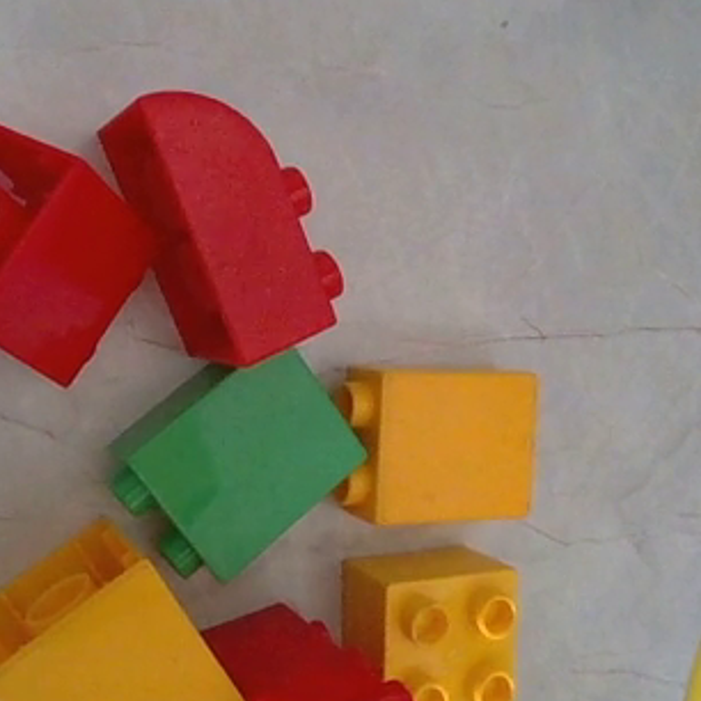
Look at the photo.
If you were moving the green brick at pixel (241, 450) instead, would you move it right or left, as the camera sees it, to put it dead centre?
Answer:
Right
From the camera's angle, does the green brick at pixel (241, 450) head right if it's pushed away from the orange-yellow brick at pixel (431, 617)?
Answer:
No
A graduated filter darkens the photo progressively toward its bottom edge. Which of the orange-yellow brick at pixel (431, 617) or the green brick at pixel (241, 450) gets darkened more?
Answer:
The orange-yellow brick
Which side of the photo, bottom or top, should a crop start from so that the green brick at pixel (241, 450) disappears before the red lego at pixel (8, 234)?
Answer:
Bottom
